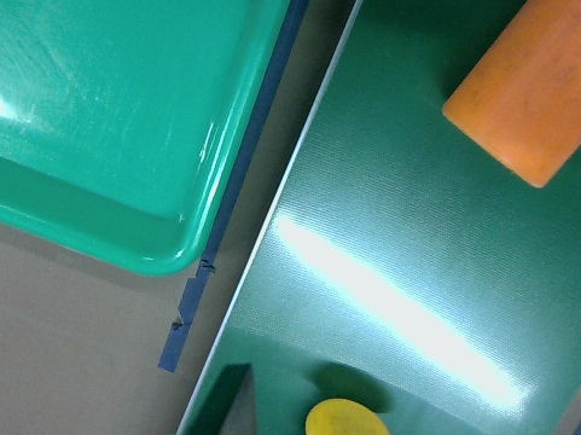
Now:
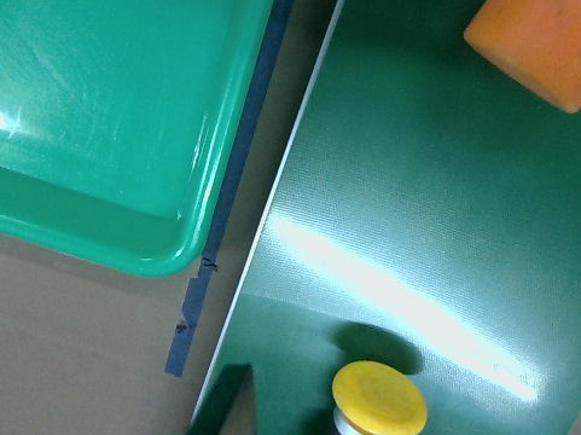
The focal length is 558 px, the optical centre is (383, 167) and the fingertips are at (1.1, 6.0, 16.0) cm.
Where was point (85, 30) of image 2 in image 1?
[100, 35]
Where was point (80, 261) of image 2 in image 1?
[83, 256]
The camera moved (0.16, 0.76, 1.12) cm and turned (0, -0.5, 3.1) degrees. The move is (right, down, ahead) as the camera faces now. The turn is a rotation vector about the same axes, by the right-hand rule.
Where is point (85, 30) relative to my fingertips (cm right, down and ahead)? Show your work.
Match in image 1: (100, 35)
Lens distortion: small
Corrected for the turn = (100, 35) rotated by (0, 0.5, -3.1) degrees = (99, 51)
Parallax in y = 51 - 30 = 21 px
Pixels from centre = 51 - 167 = -116 px
Depth = (focal length * move down - pixels from centre * move ahead) / parallax = (558 * 0.76 - (-116) * 1.12) / 21 = (424.08 - (-129.92)) / 21 = 554 / 21 = 26.4 cm
Right of the camera = (x - centre x) * depth / focal length = (85 - 383) * 26.4 / 558 = -14.1 cm
Down from the camera = (y - centre y) * depth / focal length = (30 - 167) * 26.4 / 558 = -6.5 cm
Offset = (right, down, depth) - fingertips = (-14.1, -6.5, 26.4) - (1.1, 6.0, 16.0) = (-15.2, -12.5, 10.4) cm
Between the fingers? no
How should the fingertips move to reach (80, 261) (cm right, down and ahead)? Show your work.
Match in image 1: (83, 256)
Lens distortion: small, but the point shifts too little to triangulate reliably
Estimated depth ≈ 29.3 cm
Right of the camera = (x - centre x) * depth / focal length = (80 - 383) * 29.3 / 558 = -15.9 cm
Down from the camera = (y - centre y) * depth / focal length = (261 - 167) * 29.3 / 558 = 4.9 cm
Offset = (right, down, depth) - fingertips = (-15.9, 4.9, 29.3) - (1.1, 6.0, 16.0) = (-17.0, -1.1, 13.3) cm
Between the fingers? no
